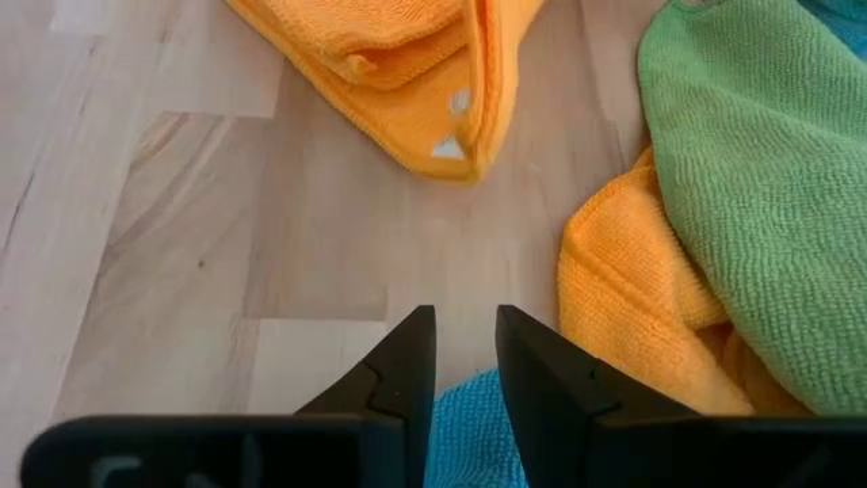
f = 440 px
How do I get my jaws over to the green towel seen at (753,80)? Need all three directions. 13.6 cm right, 5.7 cm up, 11.5 cm forward
Does the orange towel seen at (642,313) sit on the left-hand side of the gripper in this picture? no
Could you estimate how far the orange towel seen at (642,313) is from the camera? about 13.7 cm
